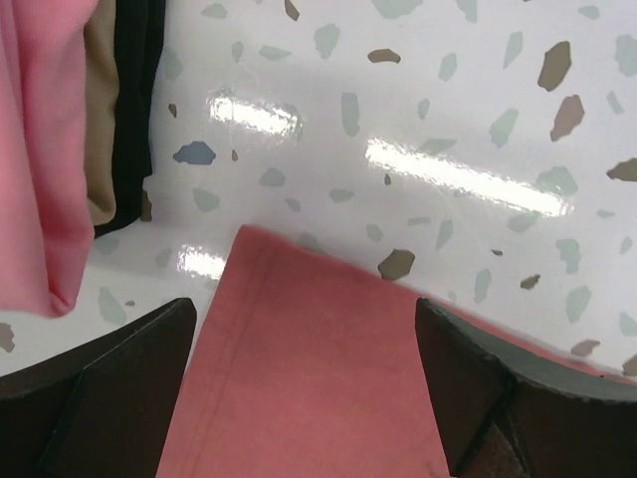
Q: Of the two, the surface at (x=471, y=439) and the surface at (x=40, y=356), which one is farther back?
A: the surface at (x=40, y=356)
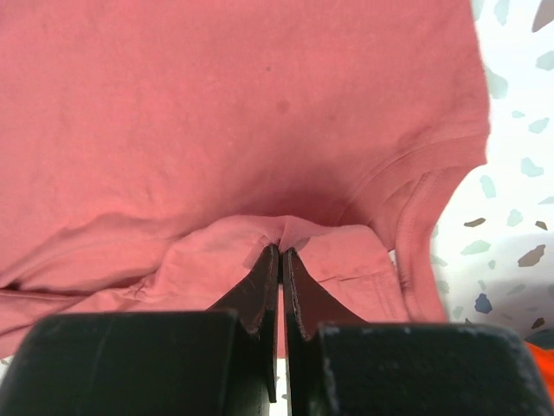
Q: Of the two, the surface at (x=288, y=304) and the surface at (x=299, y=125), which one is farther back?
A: the surface at (x=299, y=125)
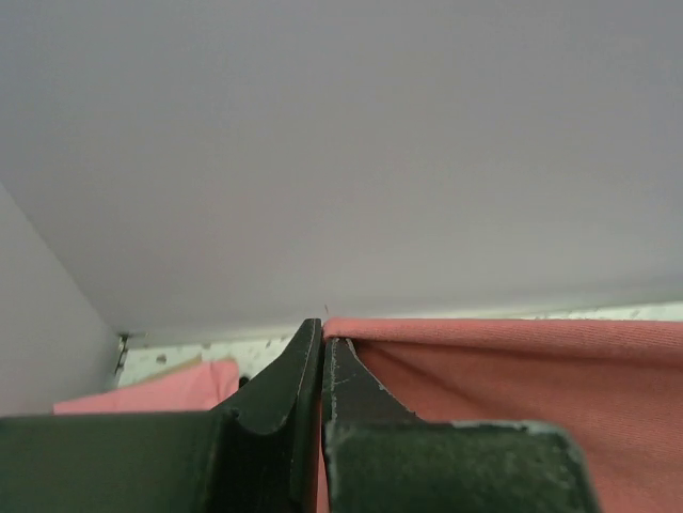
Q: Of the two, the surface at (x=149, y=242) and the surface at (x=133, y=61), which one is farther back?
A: the surface at (x=149, y=242)
